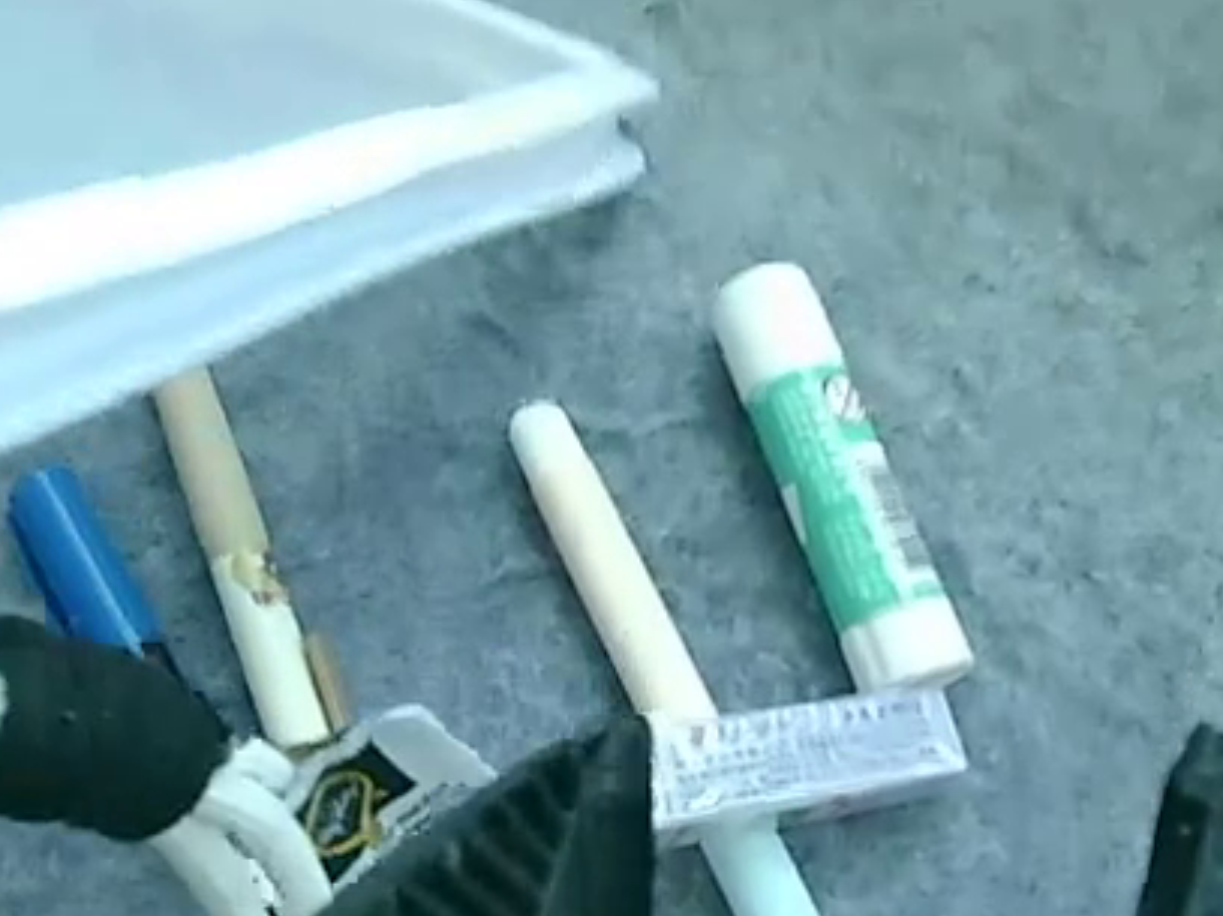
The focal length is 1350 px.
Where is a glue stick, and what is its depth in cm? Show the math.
Pixel: (836, 485)
Opposite edges: (750, 268), (920, 682)
Size in pixels = sqrt((920 - 750)^2 + (682 - 268)^2) = 448 px
Real size ≈ 8.3 cm
Depth = focal length * real size / size in pixels = 1350 * 8.3 / 448 = 25.0 cm
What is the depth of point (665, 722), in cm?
22.3
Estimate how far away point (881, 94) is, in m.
0.285
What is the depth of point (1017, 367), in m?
0.261
